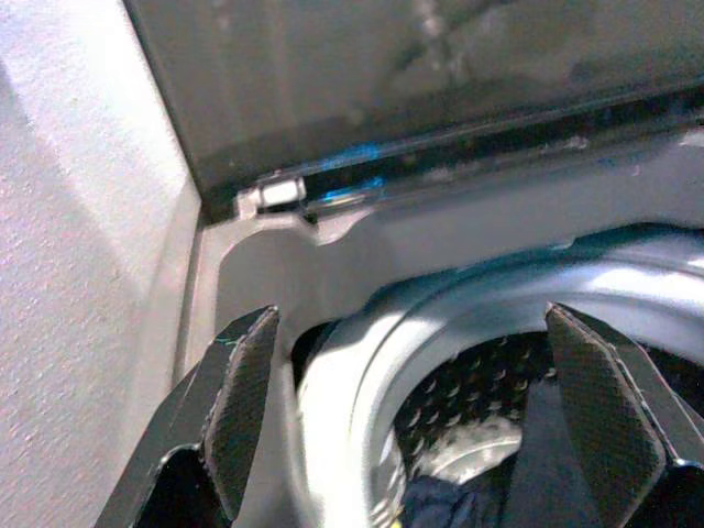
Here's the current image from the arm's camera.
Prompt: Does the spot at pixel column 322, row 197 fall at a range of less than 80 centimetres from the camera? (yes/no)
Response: Yes.

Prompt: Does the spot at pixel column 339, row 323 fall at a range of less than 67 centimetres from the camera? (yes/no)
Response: Yes.

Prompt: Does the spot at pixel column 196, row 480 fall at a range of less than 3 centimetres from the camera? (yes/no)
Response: No.

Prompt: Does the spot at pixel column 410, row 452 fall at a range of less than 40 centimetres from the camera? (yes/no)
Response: No.

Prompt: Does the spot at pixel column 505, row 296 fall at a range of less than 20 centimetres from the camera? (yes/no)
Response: No.

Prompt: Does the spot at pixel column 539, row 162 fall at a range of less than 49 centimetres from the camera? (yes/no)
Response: Yes.

